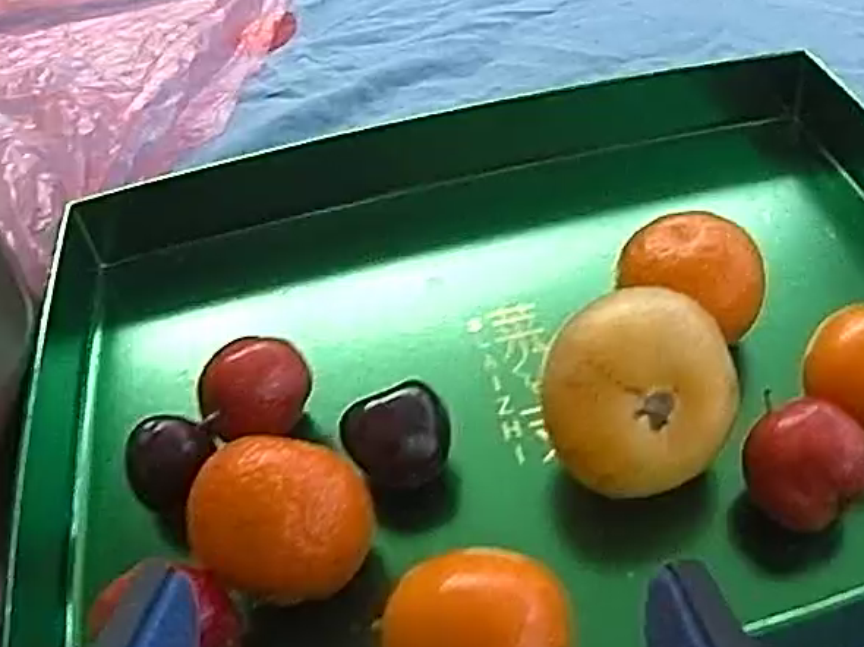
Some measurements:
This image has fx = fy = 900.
If only the right half of the picture were kept, would the orange fruit at (280, 513) be cropped out?
A: no
B: yes
B
Would a gripper nudging the tangerine at (703, 255) straight to the image's vertical midline push it right or left?
A: left
B: right
A
Counting items across the picture from one side, which side, right or left, should you count from for the red apple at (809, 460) to be counted after the yellow fruit at (637, 374)?
A: right
B: left
B
After mirroring the image left-to-right, which would appear higher, the orange fruit at (280, 513) or the tangerine at (703, 255)?
A: the tangerine
B: the orange fruit
A
